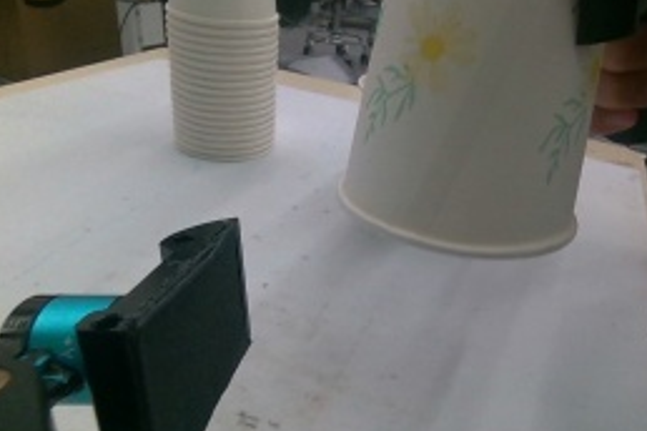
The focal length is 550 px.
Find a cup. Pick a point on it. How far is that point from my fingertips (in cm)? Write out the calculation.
Where the fingertips would meet: pixel (447, 281), depth ≈ 11.4 cm
Cup: pixel (472, 109), depth ≈ 12.0 cm
Forward = object depth − fingertip depth = 12.0 − 11.4 = 0.6 cm
Right of the fingertips ≈ 0.6 cm
Down from the fingertips ≈ -3.7 cm
Distance = √(forward² + right² + down²) = √(0.6² + 0.6² + (-3.7)²) = 3.8 cm
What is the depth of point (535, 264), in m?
0.323
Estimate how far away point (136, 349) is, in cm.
6.5
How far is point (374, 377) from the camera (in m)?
0.227
